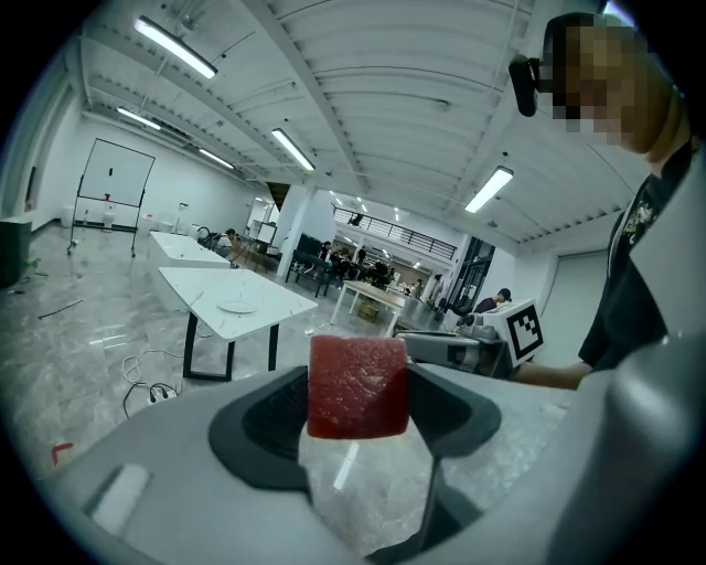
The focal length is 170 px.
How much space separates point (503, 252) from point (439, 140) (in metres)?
3.590

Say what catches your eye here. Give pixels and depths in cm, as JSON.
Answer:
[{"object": "square red slab", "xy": [356, 386], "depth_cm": 9.8}]

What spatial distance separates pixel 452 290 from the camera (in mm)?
5313

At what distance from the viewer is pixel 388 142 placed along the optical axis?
2.017 meters

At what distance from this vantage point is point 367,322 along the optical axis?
3494 mm

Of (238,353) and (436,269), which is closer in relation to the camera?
(238,353)

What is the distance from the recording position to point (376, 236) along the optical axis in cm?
515.4

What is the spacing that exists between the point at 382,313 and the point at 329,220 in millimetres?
3378

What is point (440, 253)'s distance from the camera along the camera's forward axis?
4.927m

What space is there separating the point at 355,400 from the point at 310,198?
5011 mm

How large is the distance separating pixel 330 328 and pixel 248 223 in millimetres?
4997

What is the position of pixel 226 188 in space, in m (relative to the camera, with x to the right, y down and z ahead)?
(-4.164, -3.080, 4.184)

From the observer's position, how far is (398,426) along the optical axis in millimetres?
91

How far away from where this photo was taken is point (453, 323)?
13.795 feet

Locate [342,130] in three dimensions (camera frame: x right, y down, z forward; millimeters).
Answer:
(-187, -2302, 1995)

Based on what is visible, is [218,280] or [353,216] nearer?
[218,280]

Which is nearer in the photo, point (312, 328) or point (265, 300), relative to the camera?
point (265, 300)

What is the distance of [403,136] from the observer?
1.785m
